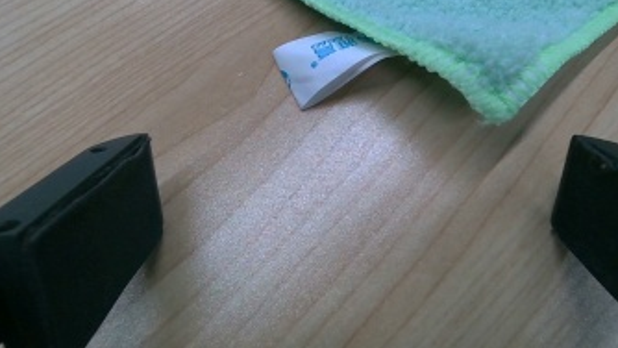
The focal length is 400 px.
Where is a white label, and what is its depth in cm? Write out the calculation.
Pixel: (328, 65)
Edge pixels: (285, 81), (368, 39)
Apparent size = √((368 - 285)² + (81 - 39)²) = 93 px
Physical size ≈ 2.6 cm
Distance from the camera = focal length × physical size / apparent size = 400 × 2.6 / 93 = 11.2 cm
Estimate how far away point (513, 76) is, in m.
0.102
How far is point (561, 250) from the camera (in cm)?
9.4
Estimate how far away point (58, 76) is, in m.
0.111
